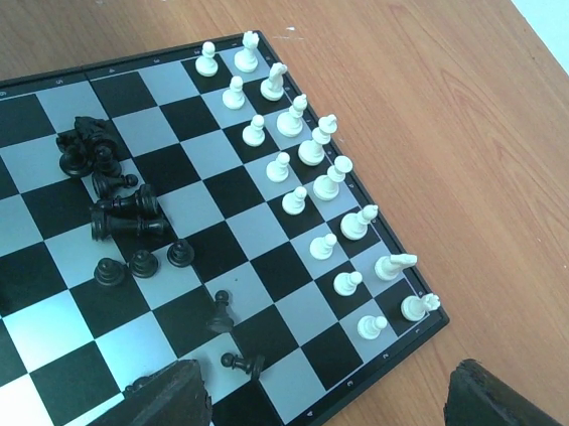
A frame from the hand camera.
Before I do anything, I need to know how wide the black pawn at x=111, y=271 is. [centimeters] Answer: 1.5
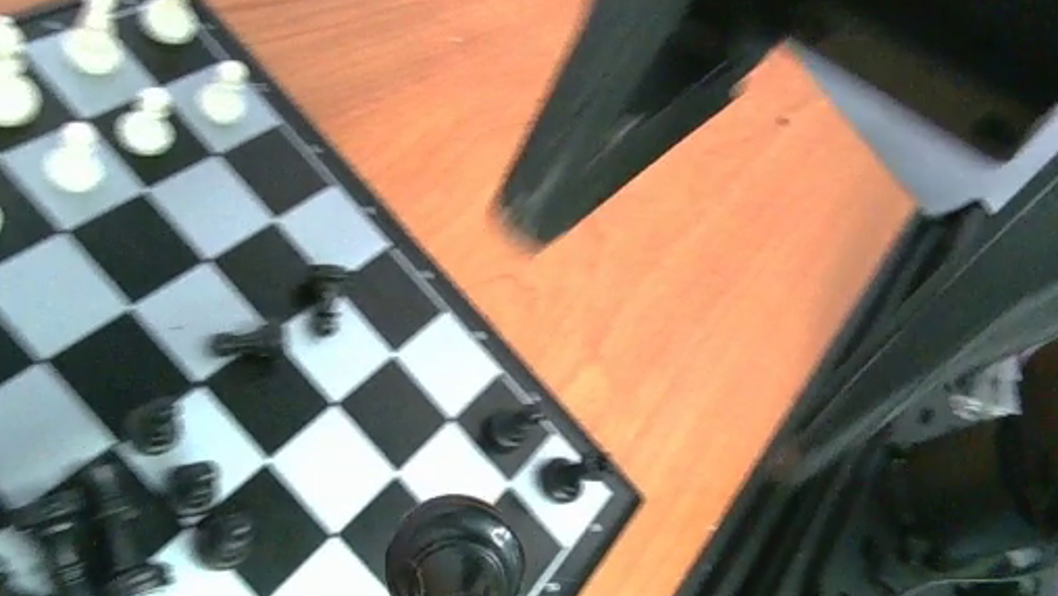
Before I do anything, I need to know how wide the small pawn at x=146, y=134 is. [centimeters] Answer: 1.7
